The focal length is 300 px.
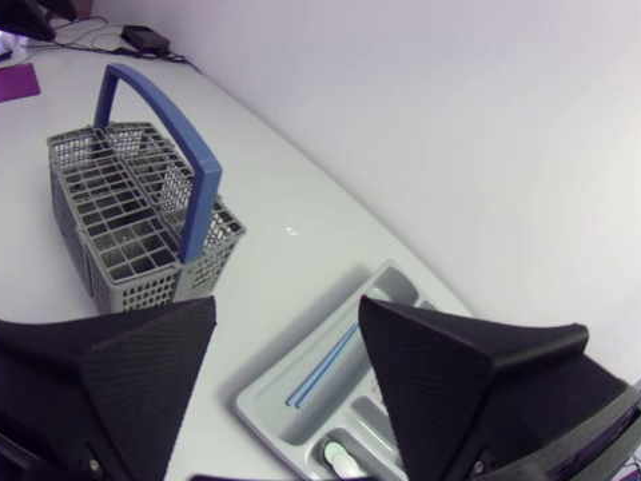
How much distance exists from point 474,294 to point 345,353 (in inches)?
17.08

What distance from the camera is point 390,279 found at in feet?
1.70

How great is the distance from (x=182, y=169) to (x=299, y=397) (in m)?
0.29

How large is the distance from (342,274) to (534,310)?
1.667 ft

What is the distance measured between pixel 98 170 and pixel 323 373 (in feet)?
1.14

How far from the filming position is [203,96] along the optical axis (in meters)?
0.74

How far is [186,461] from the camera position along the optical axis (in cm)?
21.0

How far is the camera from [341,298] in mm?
477

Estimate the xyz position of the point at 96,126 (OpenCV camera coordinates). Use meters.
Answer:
(-0.262, -0.134, 0.268)

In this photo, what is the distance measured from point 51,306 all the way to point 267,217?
374 millimetres

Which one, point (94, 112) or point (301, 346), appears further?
point (94, 112)

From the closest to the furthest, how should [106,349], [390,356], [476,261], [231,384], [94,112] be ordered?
1. [106,349]
2. [390,356]
3. [231,384]
4. [94,112]
5. [476,261]

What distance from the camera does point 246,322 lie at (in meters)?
0.36

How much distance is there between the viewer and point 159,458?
6.3 centimetres

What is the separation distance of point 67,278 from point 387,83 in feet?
2.28

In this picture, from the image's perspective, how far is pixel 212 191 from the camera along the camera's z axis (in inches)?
7.97

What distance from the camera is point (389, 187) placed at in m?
0.70

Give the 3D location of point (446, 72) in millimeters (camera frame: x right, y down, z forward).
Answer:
(278, -349, 536)

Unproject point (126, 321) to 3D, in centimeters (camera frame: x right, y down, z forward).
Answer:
(-4.6, 2.0, 6.0)

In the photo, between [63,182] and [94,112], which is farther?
[94,112]

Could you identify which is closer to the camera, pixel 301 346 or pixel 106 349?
pixel 106 349

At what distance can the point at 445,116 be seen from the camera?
0.58 metres

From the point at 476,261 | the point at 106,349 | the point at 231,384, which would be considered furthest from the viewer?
the point at 476,261
